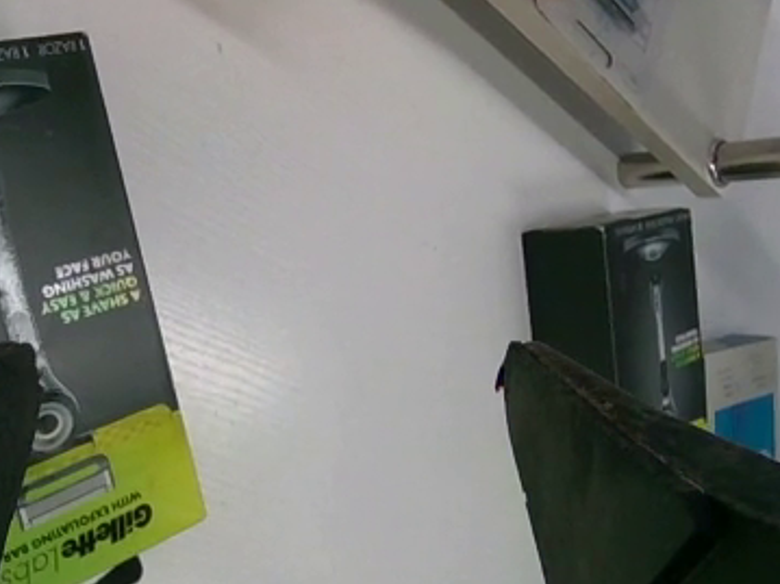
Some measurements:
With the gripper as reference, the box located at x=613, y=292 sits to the right.
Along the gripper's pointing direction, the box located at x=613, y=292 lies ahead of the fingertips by 20 centimeters.
